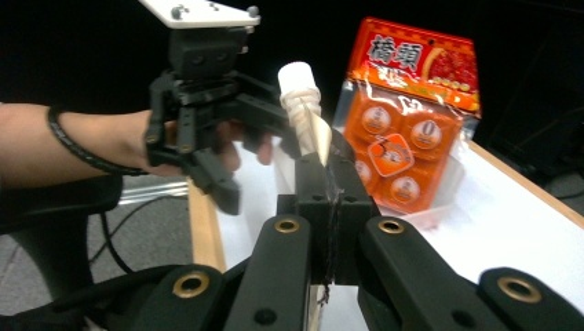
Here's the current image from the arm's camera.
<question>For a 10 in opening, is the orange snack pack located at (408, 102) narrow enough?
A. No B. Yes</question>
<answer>B</answer>
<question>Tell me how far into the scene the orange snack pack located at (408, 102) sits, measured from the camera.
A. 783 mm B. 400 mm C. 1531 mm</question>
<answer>B</answer>
